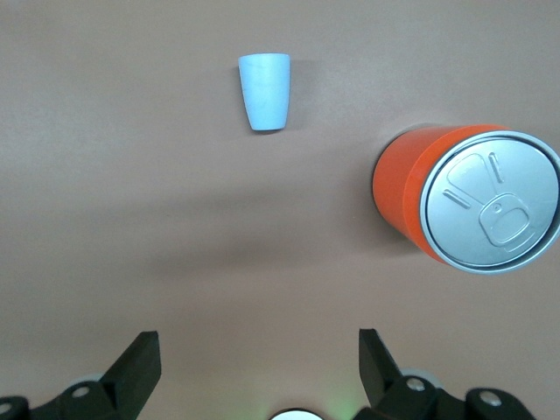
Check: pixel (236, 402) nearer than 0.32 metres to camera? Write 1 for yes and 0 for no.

0

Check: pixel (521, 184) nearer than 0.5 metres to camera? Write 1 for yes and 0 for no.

1

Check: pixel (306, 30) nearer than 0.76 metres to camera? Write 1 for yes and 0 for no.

1

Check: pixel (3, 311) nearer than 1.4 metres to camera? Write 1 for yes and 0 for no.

1

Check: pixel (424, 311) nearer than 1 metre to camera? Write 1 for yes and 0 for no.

1

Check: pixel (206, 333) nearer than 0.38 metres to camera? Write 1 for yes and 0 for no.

0

